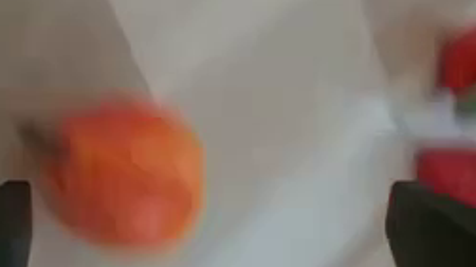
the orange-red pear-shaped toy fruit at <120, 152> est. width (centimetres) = 3.0
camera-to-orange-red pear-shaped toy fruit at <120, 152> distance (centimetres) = 10.4
